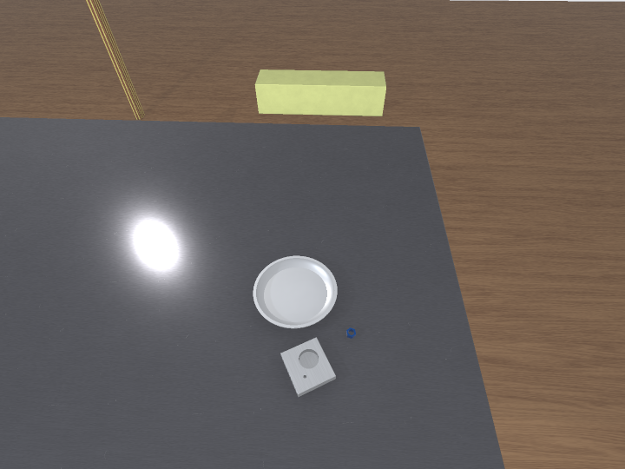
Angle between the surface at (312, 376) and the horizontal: 0°
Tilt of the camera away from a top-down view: 41°
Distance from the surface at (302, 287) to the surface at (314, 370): 137 mm
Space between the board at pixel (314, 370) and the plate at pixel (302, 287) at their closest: 19 mm
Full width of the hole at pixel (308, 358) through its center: 28 mm
